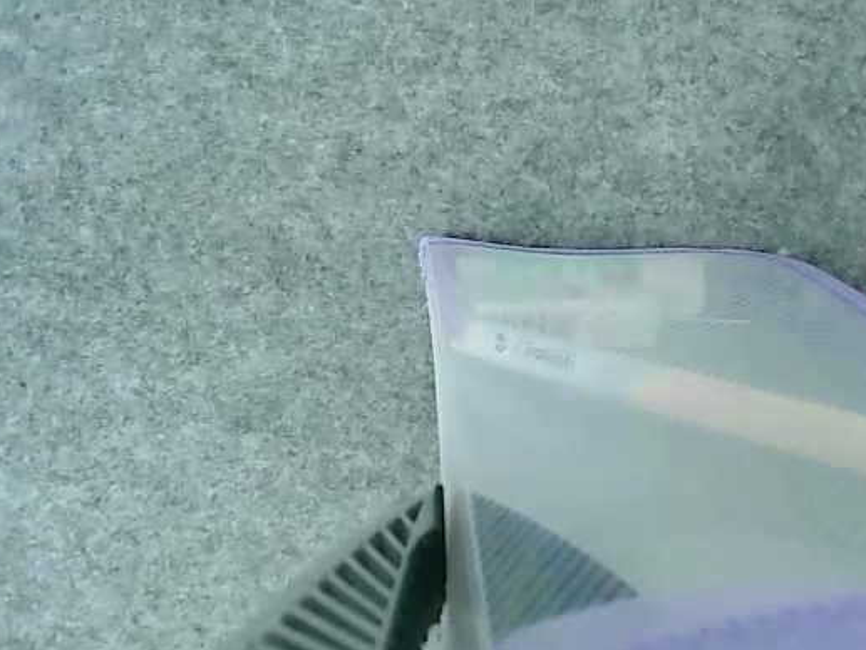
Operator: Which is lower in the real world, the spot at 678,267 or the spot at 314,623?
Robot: the spot at 678,267
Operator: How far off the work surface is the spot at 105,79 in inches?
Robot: 0.0in
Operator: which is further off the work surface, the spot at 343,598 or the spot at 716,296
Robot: the spot at 343,598
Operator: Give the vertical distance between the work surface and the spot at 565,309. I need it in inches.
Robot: 1.3in
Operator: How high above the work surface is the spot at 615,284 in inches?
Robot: 1.1in
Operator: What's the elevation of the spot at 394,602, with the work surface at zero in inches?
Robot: 6.5in
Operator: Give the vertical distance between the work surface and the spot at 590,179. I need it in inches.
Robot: 0.0in
